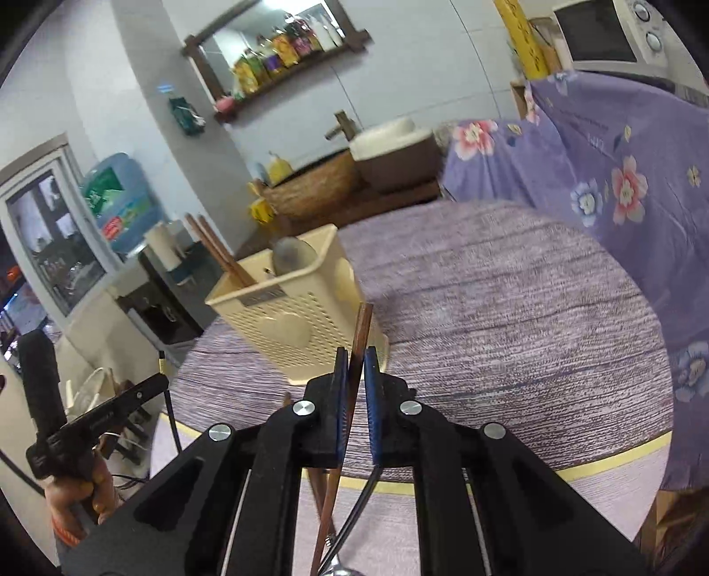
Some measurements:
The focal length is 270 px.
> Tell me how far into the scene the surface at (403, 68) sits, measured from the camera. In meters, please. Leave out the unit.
0.820
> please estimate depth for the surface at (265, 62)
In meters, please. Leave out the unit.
0.782
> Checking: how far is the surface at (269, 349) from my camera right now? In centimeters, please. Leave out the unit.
28.4
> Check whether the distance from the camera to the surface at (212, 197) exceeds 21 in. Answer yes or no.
yes
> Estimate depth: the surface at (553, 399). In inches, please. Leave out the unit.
6.7
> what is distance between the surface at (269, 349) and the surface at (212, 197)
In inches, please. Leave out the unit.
35.9
